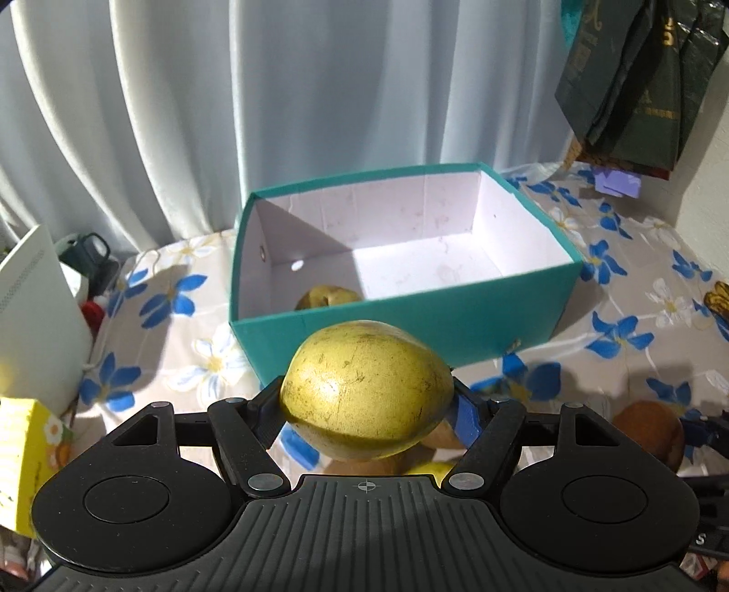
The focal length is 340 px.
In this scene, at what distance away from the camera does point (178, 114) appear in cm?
35.1

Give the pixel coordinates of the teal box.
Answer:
(410, 318)

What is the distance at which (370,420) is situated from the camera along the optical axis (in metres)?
0.101

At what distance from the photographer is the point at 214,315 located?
1.225 feet

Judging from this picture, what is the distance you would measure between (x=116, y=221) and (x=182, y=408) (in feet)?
1.090

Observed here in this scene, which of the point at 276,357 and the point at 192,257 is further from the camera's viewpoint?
the point at 192,257

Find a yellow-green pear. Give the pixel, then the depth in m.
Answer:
(367, 389), 0.102 m

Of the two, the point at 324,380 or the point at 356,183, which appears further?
the point at 356,183

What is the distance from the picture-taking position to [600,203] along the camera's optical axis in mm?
521

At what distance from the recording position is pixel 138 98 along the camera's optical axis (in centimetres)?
30.5

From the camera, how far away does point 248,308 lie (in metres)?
0.274

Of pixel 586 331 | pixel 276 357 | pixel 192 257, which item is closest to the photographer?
pixel 276 357

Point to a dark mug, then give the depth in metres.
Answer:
(91, 255), 0.433 metres

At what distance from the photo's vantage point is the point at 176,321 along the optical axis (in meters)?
0.373

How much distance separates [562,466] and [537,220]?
30.4cm

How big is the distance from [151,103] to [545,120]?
67.2 cm

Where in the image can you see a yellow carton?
(25,460)

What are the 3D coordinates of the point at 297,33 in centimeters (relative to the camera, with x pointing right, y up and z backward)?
(-8.7, 34.8, -33.7)

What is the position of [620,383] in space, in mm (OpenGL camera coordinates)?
(263, -85, -271)

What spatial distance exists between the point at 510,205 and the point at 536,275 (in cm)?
14.5

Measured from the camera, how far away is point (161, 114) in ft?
1.110
